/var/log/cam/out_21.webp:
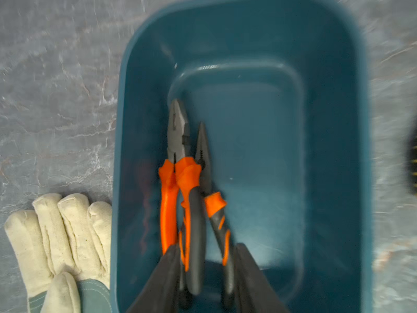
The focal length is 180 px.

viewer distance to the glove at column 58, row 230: 19 cm
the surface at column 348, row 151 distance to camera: 12 cm
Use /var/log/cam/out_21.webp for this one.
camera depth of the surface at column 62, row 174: 21 cm
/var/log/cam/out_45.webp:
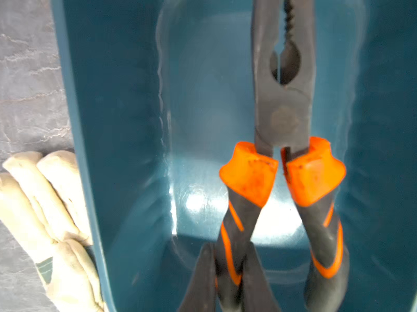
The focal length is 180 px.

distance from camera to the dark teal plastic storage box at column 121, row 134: 11 cm
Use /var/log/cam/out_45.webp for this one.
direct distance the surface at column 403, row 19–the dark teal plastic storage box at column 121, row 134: 16 cm
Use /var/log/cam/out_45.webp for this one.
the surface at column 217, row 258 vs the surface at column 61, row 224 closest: The surface at column 217, row 258
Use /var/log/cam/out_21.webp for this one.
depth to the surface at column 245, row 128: 18 cm
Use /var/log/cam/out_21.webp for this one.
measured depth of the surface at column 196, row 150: 18 cm
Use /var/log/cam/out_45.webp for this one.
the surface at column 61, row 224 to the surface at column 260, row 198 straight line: 20 cm
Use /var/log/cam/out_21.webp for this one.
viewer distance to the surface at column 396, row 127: 16 cm
